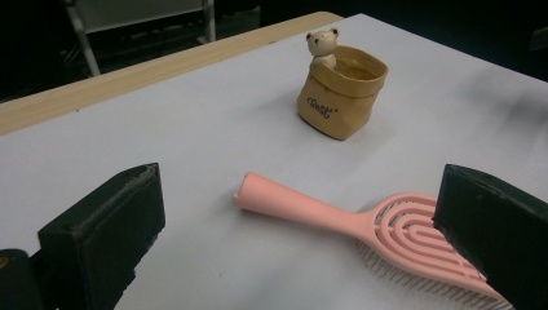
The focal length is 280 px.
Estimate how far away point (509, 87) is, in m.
0.457
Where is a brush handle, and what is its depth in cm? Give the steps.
Location: (263, 196)
Edges: (240, 187), (363, 236)
Apparent size = sqrt((363 - 240)^2 + (236 - 187)^2) = 132 px
Real size: about 9.9 cm
Distance from the camera = focal length * real size / apparent size = 280 * 9.9 / 132 = 21.0 cm
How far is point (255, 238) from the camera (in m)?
0.225
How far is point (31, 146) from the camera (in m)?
0.267
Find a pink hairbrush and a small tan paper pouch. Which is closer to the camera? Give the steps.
Pink hairbrush: at (394, 229), depth: about 20.8 cm
Small tan paper pouch: at (341, 89), depth: about 27.5 cm
Compare the depths: 20.8 < 27.5
Closer to the camera: pink hairbrush
